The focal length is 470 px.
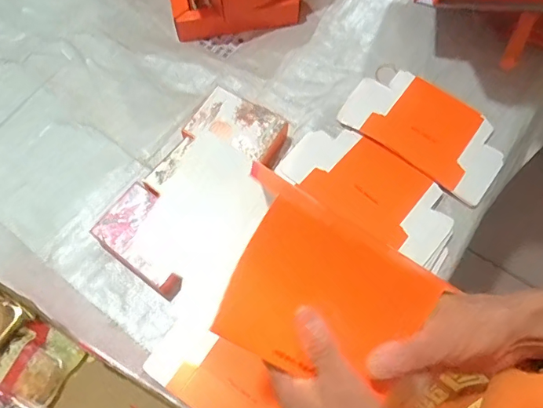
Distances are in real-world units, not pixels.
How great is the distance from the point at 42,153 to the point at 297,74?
0.435 m

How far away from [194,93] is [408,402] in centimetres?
58.4

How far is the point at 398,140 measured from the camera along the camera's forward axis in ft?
2.428

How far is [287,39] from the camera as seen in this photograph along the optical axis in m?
0.838

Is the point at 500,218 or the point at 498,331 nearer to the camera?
the point at 498,331

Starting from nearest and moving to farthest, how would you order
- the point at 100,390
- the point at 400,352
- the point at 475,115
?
1. the point at 400,352
2. the point at 100,390
3. the point at 475,115

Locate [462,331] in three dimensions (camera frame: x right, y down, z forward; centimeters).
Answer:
(12.0, 8.0, 29.5)

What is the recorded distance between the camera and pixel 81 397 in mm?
614

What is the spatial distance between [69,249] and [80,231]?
0.031 meters

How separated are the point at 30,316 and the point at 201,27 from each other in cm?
52.5

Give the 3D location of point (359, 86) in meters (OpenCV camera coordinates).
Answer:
(0.150, -0.199, 0.798)

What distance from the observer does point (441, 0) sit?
0.690 m

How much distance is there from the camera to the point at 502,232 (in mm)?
1468

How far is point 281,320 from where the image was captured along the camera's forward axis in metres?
0.289

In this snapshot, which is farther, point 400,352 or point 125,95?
point 125,95

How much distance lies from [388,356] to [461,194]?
0.497 m

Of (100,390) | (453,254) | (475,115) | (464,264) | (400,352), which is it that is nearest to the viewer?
(400,352)

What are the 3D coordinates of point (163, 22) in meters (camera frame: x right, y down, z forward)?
(-0.196, -0.330, 0.853)

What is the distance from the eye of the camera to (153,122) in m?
0.765

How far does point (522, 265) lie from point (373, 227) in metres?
1.031

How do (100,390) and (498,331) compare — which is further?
(100,390)

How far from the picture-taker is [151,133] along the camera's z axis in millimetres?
760

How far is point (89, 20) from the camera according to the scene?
0.832m
